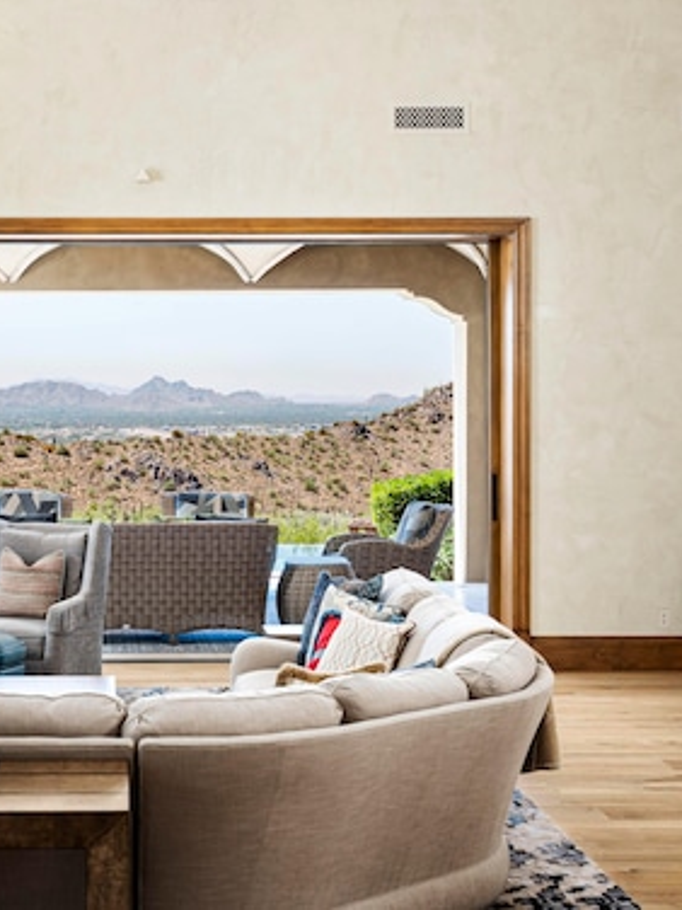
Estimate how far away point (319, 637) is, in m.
5.68
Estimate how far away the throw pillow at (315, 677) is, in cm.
462.1
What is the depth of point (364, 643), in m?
5.28
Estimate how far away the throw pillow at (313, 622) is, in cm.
593.4
